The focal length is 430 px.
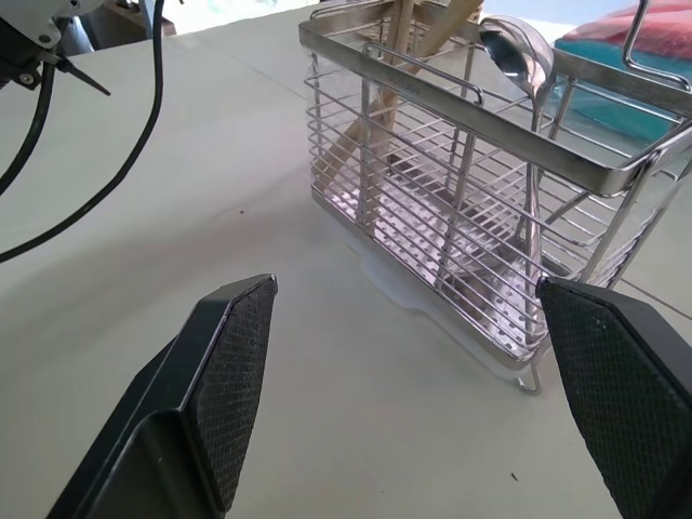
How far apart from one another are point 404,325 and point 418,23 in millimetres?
195

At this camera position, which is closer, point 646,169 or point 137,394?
point 137,394

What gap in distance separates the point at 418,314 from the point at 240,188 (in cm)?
19.7

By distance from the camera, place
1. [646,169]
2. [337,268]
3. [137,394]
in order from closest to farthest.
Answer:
[137,394], [646,169], [337,268]

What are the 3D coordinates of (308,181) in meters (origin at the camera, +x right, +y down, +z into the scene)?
(-0.030, -0.071, 0.385)

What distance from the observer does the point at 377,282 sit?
0.296 metres

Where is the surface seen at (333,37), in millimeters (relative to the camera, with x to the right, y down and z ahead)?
(-5, -141, 267)

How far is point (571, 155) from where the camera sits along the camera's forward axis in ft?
0.488

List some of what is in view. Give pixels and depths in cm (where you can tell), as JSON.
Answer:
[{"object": "spoon", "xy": [517, 54], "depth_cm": 20.0}, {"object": "basket", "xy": [454, 195]}]

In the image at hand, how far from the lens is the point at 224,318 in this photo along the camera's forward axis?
0.238 feet

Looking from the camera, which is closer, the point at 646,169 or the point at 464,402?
the point at 646,169

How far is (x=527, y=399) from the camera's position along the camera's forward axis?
0.768 feet

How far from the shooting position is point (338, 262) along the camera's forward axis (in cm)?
31.1

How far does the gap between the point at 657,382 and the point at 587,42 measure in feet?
1.573

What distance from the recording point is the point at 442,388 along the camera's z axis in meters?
0.239

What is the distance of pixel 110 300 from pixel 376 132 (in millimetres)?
206

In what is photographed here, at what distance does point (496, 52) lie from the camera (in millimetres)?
205

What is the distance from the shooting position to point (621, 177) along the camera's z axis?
0.484ft
